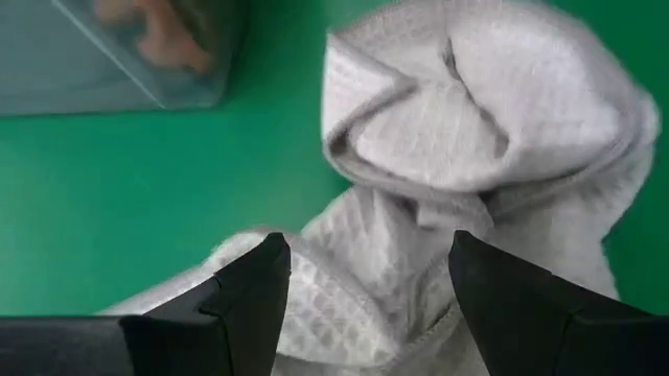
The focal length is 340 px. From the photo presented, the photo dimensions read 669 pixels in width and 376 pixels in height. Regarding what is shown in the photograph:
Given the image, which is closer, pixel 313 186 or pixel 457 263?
pixel 457 263

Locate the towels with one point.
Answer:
(459, 157)

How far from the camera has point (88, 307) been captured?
17.0 cm

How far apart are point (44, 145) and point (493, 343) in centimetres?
28.2

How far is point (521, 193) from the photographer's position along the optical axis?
0.409 feet

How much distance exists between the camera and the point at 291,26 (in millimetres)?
255

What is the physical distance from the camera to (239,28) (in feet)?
0.782

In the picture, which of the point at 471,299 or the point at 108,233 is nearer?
the point at 471,299

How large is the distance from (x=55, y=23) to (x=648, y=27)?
332 millimetres

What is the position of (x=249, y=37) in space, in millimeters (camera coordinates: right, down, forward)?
(-66, -116, 252)

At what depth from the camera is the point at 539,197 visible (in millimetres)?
122

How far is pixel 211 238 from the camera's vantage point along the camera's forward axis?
0.181 meters

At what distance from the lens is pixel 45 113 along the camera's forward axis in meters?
0.231

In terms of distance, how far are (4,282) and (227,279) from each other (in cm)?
18.8

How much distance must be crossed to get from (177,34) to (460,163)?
0.495ft

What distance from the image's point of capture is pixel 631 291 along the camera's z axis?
0.480 ft

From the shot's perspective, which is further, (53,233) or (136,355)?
(53,233)

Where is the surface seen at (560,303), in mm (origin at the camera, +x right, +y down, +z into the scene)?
(41, 20, 61)
